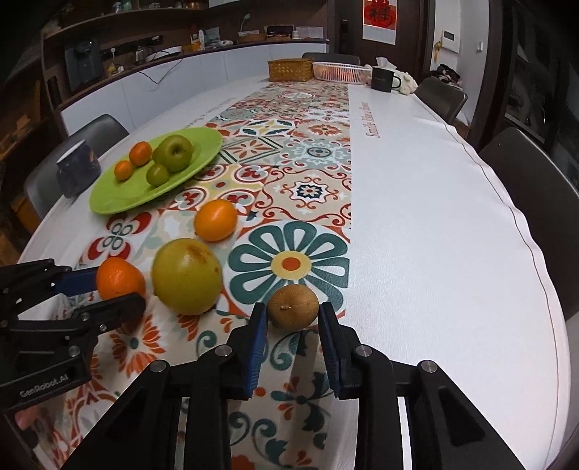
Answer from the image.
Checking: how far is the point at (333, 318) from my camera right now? 10.1 cm.
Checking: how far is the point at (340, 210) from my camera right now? 20.1 cm.
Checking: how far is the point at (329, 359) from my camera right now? 8.5 cm.
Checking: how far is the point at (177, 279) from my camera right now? 11.2 cm.
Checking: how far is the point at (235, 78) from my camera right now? 152.8 cm.
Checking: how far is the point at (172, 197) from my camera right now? 22.4 cm.
